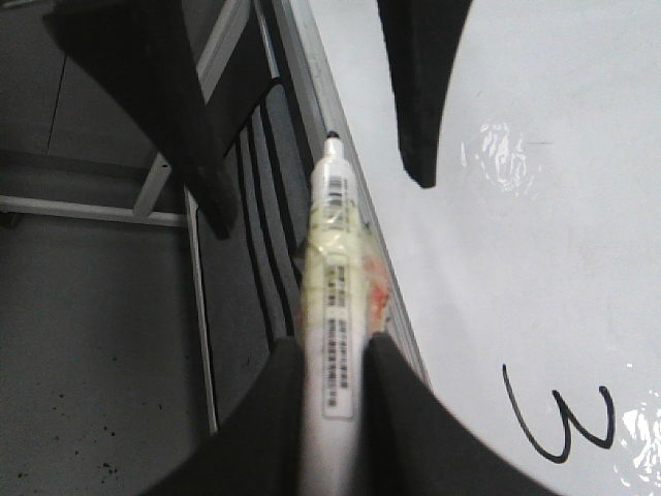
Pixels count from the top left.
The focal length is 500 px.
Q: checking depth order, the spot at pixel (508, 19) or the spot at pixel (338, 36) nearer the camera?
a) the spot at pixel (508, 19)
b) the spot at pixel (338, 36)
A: a
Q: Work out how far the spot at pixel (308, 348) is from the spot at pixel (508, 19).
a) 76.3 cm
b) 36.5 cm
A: b
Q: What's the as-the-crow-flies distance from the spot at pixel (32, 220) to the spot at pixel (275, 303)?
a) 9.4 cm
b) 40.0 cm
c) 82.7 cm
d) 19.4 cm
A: c
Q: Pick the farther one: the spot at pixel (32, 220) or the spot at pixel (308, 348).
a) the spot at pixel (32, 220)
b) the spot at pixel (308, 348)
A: a
